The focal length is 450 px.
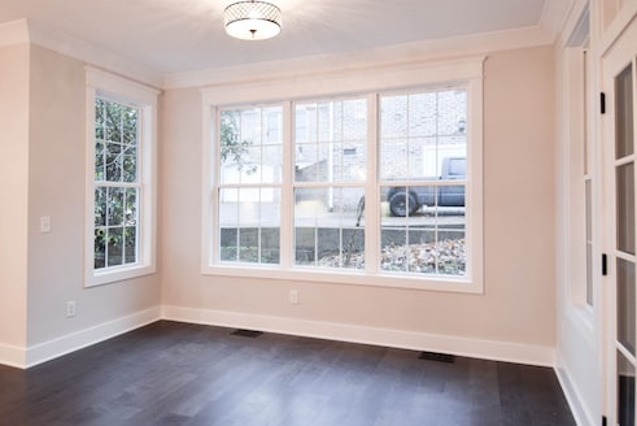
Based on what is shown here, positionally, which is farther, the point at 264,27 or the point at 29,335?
the point at 29,335

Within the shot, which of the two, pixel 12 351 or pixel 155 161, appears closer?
pixel 12 351

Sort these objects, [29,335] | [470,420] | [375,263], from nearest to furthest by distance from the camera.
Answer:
[470,420] < [29,335] < [375,263]

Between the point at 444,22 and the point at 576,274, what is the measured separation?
2.08 metres

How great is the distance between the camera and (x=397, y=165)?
14.0ft

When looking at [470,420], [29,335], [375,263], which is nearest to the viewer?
[470,420]

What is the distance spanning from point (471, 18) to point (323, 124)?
163 centimetres

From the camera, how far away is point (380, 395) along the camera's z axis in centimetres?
313

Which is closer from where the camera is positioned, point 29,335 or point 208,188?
point 29,335

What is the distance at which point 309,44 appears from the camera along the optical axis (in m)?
3.98

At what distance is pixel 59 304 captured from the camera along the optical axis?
3.75 metres

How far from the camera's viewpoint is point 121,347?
3.99 m

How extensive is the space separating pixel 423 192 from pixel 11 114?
11.7 feet

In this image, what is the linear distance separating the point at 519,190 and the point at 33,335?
162 inches

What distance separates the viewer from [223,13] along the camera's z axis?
325cm

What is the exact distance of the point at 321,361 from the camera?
3.76m

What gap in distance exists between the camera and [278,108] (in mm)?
4684

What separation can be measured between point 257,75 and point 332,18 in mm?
1365

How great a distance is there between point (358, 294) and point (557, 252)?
1.68m

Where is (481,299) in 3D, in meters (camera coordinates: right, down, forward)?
(1.37, 0.73, 3.94)

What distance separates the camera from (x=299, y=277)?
4.51 meters

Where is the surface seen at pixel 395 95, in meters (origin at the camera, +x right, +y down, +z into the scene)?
(0.71, -1.10, 4.26)

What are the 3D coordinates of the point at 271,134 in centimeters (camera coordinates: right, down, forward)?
(-50, -83, 473)
